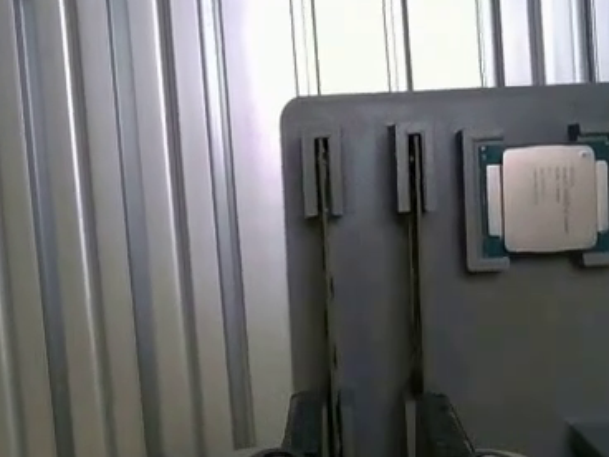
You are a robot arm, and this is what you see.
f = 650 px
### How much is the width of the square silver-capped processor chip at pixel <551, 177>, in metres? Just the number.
0.039

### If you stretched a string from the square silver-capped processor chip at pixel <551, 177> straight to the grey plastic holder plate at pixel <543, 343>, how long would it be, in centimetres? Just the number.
7.1

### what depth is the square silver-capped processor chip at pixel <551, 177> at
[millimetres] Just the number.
258

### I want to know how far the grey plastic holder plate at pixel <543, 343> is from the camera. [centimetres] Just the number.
27.5

